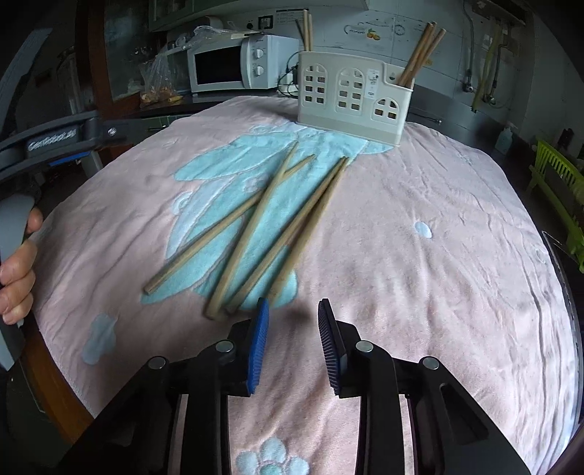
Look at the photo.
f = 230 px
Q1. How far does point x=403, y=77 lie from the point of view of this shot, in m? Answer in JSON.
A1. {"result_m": 0.231}

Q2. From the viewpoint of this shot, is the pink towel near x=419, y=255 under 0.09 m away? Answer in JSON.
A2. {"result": false}

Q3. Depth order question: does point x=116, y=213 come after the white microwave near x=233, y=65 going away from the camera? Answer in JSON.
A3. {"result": false}

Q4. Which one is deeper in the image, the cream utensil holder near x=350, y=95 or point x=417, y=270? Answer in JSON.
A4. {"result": "cream utensil holder near x=350, y=95"}

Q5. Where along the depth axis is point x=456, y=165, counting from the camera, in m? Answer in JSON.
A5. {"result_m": 0.306}

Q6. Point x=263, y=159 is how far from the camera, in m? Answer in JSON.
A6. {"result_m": 0.267}

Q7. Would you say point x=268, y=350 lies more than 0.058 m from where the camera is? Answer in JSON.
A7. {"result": true}

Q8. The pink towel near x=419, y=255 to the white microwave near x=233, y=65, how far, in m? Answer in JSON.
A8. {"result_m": 0.958}

